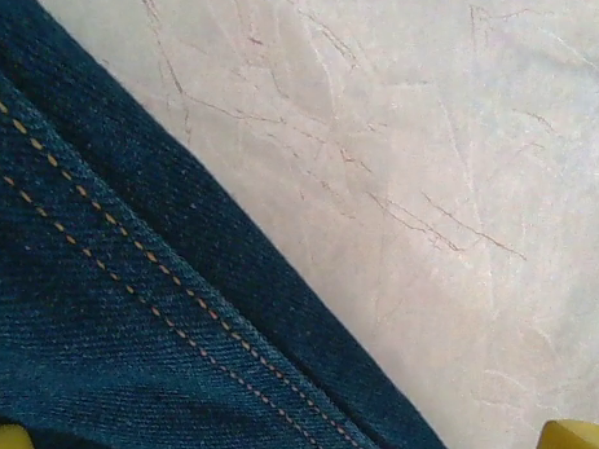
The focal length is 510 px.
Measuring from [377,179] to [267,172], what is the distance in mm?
28

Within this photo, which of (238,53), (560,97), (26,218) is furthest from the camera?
(560,97)

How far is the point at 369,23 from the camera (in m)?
0.110

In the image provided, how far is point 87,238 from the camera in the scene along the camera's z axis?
0.079 metres

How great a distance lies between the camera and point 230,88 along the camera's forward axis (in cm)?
9.7

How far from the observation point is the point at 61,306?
0.080 m

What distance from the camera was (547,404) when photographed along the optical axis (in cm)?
17.3

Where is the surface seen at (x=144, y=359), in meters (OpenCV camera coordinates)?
(-0.028, 0.024, 0.088)

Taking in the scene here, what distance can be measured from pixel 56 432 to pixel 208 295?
3.8cm

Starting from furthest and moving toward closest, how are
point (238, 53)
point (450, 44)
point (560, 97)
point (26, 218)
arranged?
point (560, 97)
point (450, 44)
point (238, 53)
point (26, 218)

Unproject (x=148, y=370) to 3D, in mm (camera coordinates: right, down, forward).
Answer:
(-28, 27, 90)

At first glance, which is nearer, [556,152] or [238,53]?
[238,53]

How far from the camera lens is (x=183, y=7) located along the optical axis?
0.296ft

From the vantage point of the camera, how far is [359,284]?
12.1 cm

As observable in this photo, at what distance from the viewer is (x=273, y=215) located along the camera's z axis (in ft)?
0.349

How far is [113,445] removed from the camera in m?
0.094

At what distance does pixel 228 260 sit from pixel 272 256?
0.010 meters

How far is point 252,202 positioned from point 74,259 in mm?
37

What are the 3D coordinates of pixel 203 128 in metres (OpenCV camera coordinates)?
(-0.018, -0.018, 0.096)

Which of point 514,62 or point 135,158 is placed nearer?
point 135,158

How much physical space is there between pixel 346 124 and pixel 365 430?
0.071 m

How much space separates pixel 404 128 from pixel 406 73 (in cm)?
1.2

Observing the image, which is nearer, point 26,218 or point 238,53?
point 26,218
